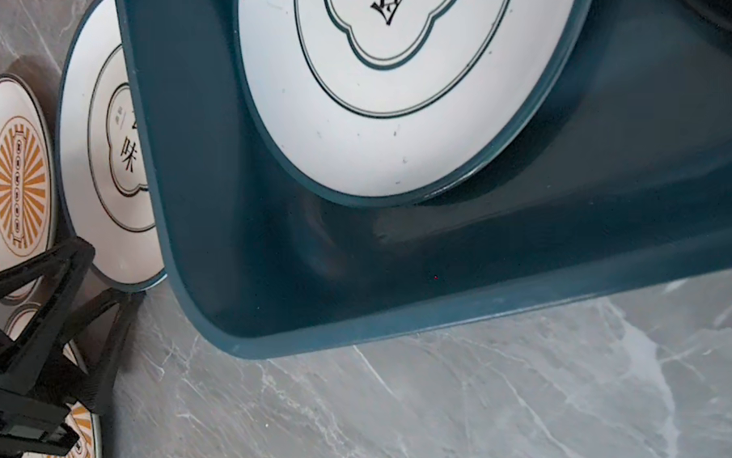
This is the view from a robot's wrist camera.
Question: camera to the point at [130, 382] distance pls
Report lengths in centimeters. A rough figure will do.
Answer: 39 centimeters, roughly.

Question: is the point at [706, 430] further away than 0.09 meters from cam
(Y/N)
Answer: Y

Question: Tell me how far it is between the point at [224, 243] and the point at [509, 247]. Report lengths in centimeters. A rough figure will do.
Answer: It's about 12 centimeters.

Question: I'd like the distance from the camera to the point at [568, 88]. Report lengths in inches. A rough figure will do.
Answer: Around 7 inches.

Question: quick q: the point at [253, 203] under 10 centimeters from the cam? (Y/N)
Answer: N

